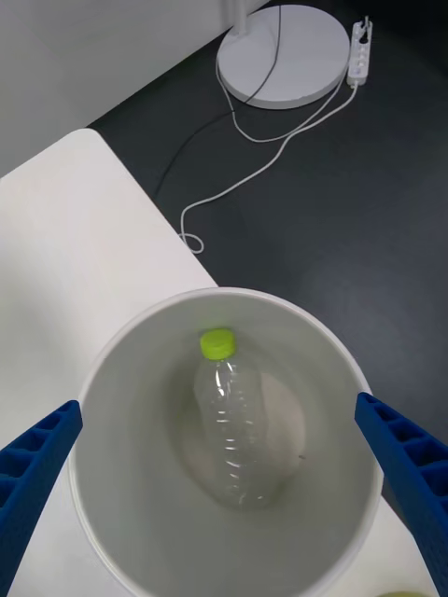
Give me the depth of the power strip near <359, 46>. Report lengths in feet. 5 feet.
Relative to the camera, is the surface at <124, 393> nearer than the surface at <245, 71>? Yes.
i need the depth for the surface at <338, 38>
Report lengths in feet. 5 feet.
Which of the surface at <363, 276> and the surface at <329, 61> is the camera farther from? The surface at <329, 61>.
closer to camera: the surface at <193, 245> or the surface at <140, 83>? The surface at <193, 245>.
Can you measure the surface at <338, 38> to the surface at <124, 393> in feet? 6 feet.
How far off is the surface at <140, 83> from the surface at <329, 61> in feet? 3 feet.
